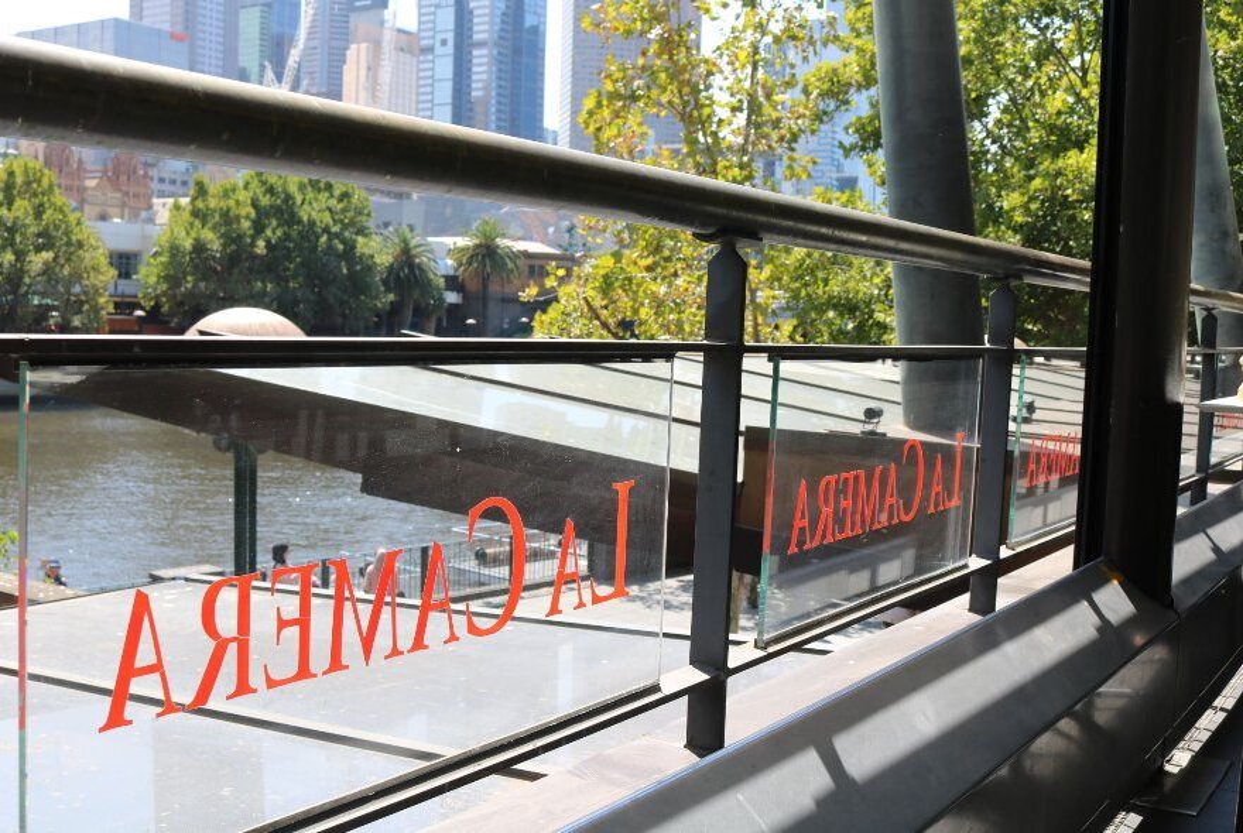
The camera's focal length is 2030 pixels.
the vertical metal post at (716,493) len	2.9 feet
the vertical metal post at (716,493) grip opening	0.2 feet
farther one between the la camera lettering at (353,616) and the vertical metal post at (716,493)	the vertical metal post
